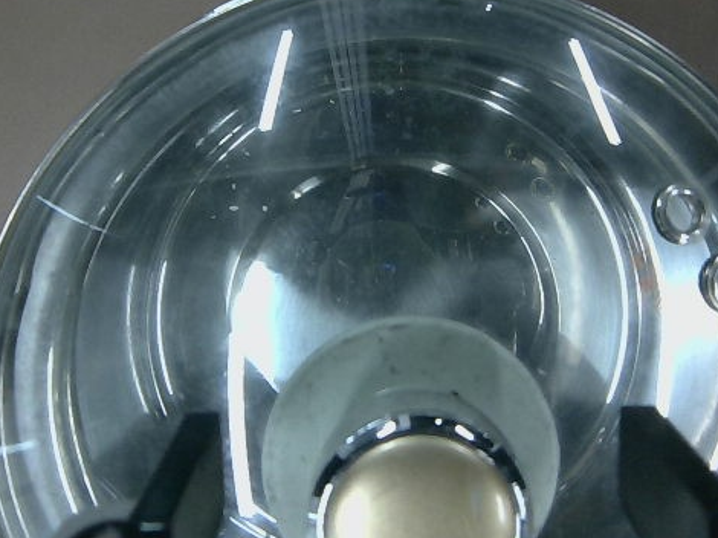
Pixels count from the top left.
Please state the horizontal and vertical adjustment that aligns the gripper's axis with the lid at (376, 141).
left: 0.007 m; up: 0.057 m

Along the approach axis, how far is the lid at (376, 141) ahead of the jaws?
0.125 m

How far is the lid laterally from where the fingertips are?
left: 0.007 m

